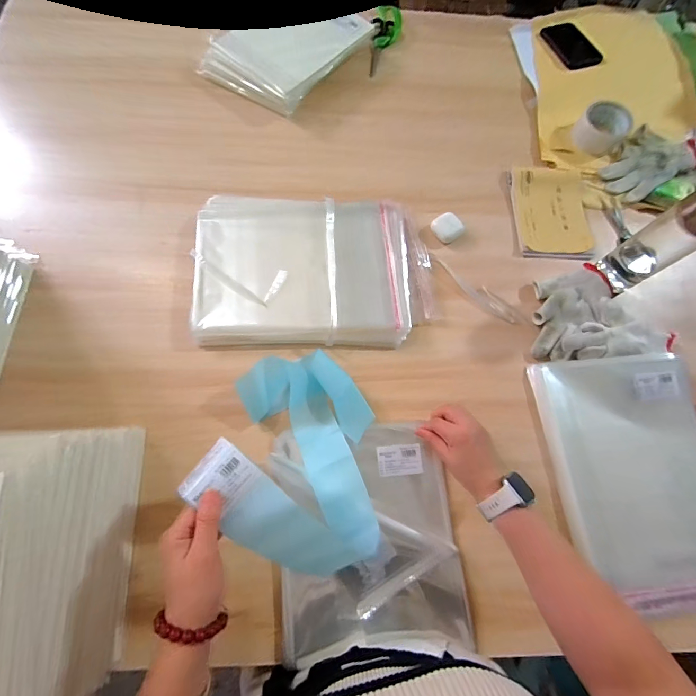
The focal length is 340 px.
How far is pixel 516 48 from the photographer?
74.3 centimetres

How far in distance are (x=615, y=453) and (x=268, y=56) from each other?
0.88 meters

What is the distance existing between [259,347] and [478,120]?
62.6 centimetres

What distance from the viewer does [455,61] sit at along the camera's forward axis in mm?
737

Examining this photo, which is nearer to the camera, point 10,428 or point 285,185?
point 10,428

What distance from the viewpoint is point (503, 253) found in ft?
1.97

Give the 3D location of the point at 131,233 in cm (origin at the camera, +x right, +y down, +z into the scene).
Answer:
(-36.3, -19.2, 57.6)

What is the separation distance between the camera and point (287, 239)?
554 millimetres

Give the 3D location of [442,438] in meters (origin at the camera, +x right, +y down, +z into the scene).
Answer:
(0.121, 0.116, 0.442)

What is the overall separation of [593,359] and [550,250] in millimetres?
204

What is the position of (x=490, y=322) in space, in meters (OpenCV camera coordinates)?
(0.229, -0.040, 0.553)

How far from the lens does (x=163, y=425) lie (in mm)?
491

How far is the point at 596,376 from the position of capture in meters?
0.52

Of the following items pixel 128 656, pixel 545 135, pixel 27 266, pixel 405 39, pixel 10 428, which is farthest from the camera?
pixel 405 39

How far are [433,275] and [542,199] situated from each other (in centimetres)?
26.6

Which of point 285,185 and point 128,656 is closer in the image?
point 128,656

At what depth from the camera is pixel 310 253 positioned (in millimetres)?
544

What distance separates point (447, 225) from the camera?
586 mm

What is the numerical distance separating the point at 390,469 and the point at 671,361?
0.45 meters

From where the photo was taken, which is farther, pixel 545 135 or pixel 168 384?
pixel 545 135

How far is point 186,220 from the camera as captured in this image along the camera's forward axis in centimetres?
59.1

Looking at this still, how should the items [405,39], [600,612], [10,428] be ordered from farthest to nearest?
[405,39] → [10,428] → [600,612]

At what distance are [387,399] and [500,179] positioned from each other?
1.554 feet
